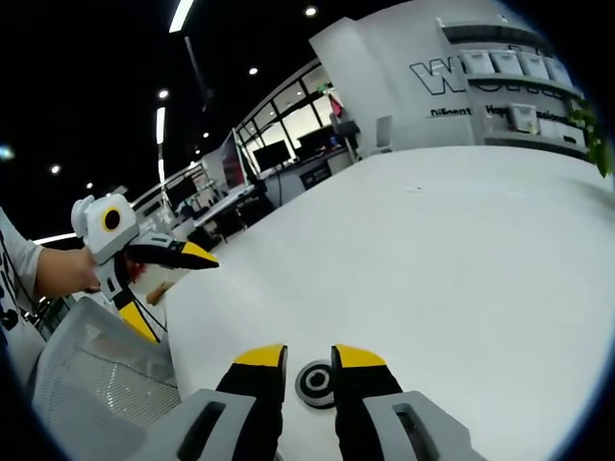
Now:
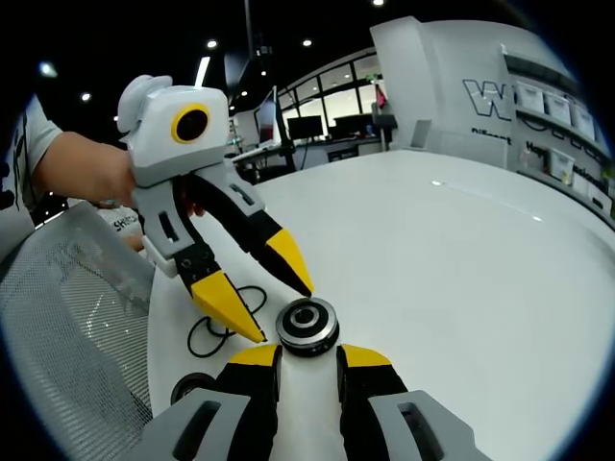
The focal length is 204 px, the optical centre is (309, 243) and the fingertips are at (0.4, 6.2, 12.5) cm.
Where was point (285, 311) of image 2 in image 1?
[301, 375]
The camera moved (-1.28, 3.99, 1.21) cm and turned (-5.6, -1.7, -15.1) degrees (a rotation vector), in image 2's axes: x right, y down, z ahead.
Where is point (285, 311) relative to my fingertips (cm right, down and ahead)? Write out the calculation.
In image 1: (301, 375)
Lens distortion: too large to triangulate
Depth by eye ≈ 13.7 cm
Right of the camera ≈ -1.7 cm
Down from the camera ≈ 4.7 cm
Offset = (right, down, depth) - fingertips = (-1.7, 4.7, 13.7) - (0.4, 6.2, 12.5) = (-2.1, -1.5, 1.2) cm
Between the fingers? maybe
